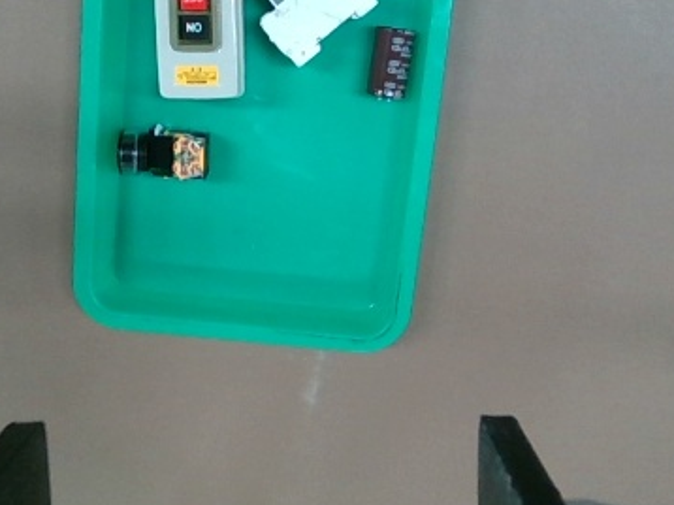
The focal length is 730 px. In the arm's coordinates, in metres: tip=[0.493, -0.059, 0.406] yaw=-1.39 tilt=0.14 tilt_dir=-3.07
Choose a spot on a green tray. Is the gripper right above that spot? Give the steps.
Green tray: pixel (292, 247)
Spot straight below the gripper: (307, 117)
Offset right in the image ≈ -0.014 m
Offset up in the image ≈ -0.105 m
Image right, in the arm's axes = (cos(yaw), sin(yaw)) = (cos(-1.39), sin(-1.39)) = (0.180, -0.984)
Image up, in the arm's axes = (-sin(yaw), cos(yaw)) = (0.984, 0.180)
Move = offset right × image right + offset up × image up = -0.014 × (0.180, -0.984) + (-0.105) × (0.984, 0.180) = (-0.106, -0.005) m
Goal = tip + move = (0.493, -0.059) + (-0.106, -0.005) = (0.387, -0.064) m
Length of the move = √((-0.106)² + (-0.005)²) = 0.106 m
Lined up (within 0.02 m)? 0.106 ≥ 0.02, so no
